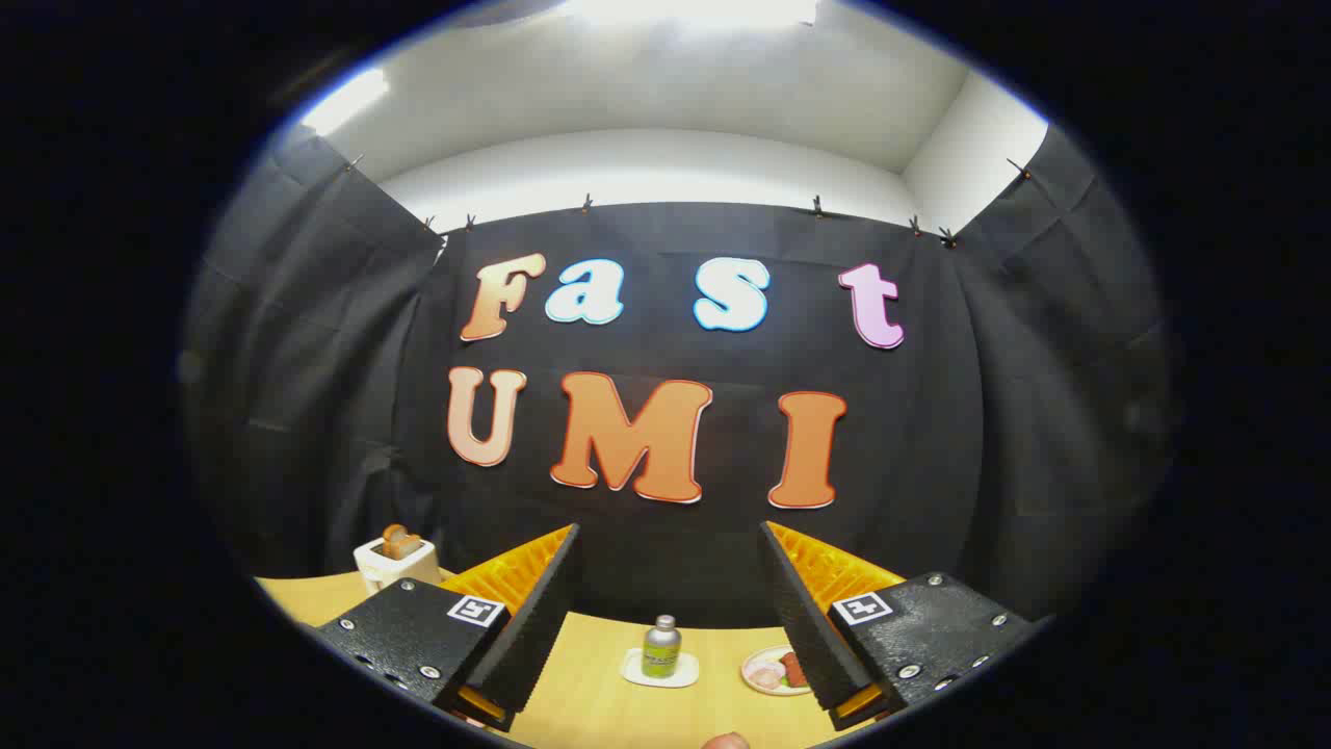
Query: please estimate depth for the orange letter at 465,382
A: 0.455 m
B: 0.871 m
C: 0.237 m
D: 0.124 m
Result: B
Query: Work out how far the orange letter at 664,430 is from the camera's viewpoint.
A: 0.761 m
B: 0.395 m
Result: A
